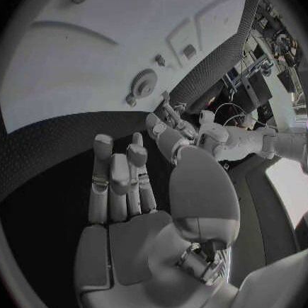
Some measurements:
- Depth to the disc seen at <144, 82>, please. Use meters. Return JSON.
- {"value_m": 0.171}
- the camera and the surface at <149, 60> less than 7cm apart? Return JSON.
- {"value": false}
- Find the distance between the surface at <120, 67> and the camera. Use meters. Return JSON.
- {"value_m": 0.124}
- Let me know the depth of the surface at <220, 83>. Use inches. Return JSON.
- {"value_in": 39.8}
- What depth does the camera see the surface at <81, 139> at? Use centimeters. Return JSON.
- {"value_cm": 19.6}
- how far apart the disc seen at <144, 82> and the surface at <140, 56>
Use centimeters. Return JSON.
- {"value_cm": 4.8}
